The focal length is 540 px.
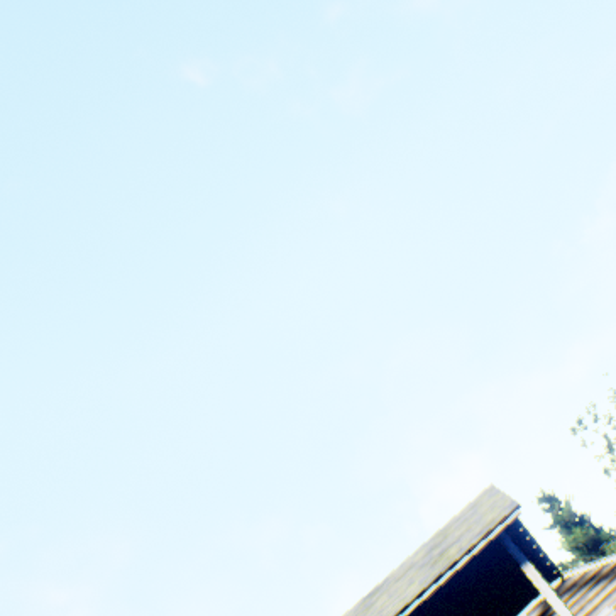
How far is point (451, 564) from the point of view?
36.5 feet

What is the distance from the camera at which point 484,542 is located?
11101 mm

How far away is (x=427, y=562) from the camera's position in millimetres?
13447

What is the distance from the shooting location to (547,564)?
1902 cm

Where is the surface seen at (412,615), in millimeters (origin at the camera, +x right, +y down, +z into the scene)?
(2316, 6496, 11967)

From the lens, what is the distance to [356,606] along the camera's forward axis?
16.5m

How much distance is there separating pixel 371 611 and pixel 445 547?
239 centimetres

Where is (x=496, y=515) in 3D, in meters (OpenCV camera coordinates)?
(4.15, 4.42, 11.76)

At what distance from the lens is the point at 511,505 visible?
11.4 m

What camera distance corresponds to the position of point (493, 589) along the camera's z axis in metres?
14.8

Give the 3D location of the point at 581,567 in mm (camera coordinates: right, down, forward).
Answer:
(11939, 11113, 23440)

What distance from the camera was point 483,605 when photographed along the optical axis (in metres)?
15.3

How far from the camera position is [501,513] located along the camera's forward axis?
1148 cm
